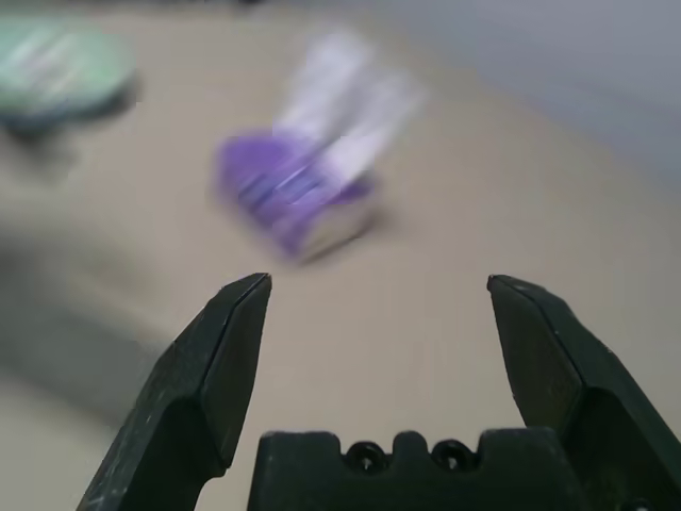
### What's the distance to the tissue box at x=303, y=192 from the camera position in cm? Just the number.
35.9

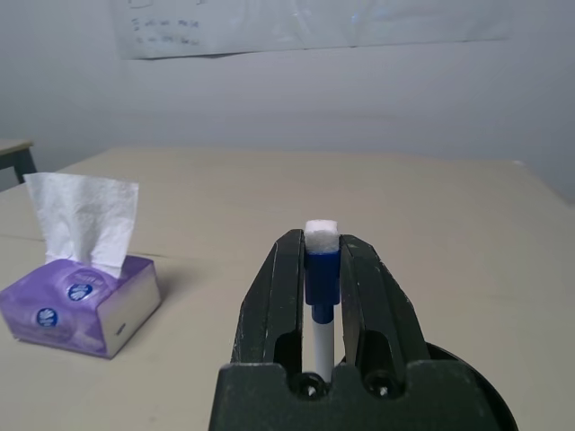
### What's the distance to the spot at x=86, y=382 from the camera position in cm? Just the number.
32.5

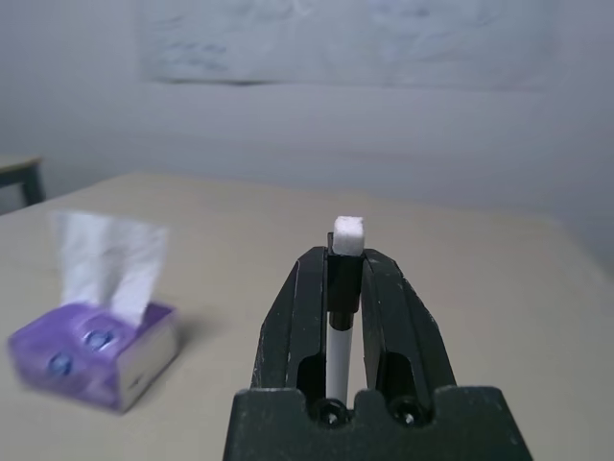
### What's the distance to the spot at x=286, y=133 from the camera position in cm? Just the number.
142.3

